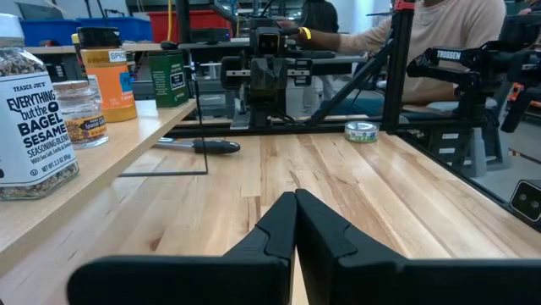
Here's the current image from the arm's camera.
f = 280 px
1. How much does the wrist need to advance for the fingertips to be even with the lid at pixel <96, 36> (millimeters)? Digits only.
245
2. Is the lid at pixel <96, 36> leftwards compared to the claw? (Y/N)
Y.
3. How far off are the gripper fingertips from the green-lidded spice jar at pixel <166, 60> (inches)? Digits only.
14.1
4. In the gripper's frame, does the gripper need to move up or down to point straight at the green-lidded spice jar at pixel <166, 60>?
up
